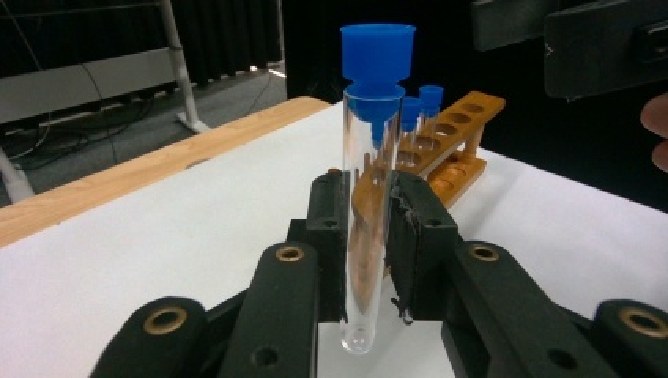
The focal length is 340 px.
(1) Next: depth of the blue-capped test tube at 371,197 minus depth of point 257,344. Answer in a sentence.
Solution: I'd say 2.8 cm.
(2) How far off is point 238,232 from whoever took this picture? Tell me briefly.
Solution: Around 29.9 cm.
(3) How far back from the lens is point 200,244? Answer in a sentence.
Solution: It's 28.7 cm away.
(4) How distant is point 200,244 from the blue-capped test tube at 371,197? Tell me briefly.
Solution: Roughly 24.4 cm.
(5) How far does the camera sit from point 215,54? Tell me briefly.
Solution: 213.8 cm, roughly.
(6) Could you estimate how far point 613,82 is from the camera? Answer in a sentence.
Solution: Its depth is about 9.8 cm.
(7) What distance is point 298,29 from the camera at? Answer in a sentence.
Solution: That's 134.2 cm.
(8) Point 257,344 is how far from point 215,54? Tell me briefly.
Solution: About 237.9 cm, straight-line.
